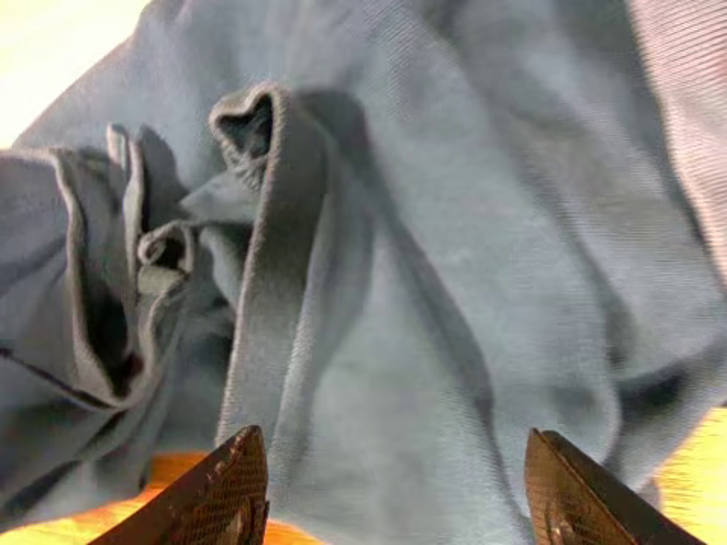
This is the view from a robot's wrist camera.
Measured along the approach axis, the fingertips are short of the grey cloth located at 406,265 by 0.07 meters.
